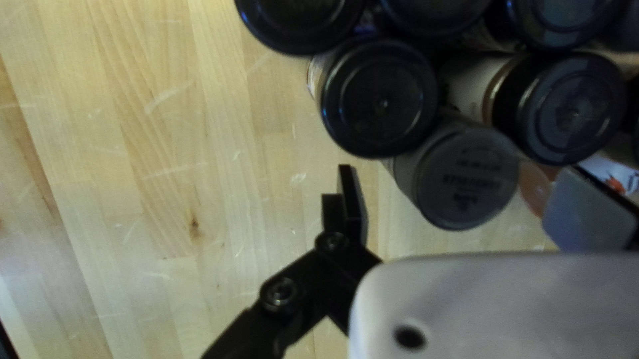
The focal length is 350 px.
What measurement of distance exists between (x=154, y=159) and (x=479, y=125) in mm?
201

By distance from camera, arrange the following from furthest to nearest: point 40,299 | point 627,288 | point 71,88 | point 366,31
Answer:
point 40,299 → point 71,88 → point 366,31 → point 627,288

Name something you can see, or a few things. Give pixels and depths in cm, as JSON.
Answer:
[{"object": "black-capped jars", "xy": [378, 98], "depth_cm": 12.4}, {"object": "grey-lidded jar", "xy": [472, 182], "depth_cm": 13.5}]

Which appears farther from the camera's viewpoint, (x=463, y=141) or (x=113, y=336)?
(x=113, y=336)

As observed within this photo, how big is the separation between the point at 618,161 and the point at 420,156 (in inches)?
3.90

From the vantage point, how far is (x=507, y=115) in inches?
5.38

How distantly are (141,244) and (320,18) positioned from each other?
0.22 m

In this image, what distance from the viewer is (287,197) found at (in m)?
0.26

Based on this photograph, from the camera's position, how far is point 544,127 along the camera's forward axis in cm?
13.2

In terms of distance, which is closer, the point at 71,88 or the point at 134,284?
the point at 71,88

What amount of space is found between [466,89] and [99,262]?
273 mm

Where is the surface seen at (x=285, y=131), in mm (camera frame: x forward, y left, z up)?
(237, 19, 29)

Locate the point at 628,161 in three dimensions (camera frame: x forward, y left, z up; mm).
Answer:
(150, -136, 6)

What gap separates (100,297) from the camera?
0.27m

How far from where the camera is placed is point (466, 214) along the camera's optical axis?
0.459 ft

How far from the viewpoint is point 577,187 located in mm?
137

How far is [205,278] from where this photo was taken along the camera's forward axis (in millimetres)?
274

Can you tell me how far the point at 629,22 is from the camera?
0.408 feet
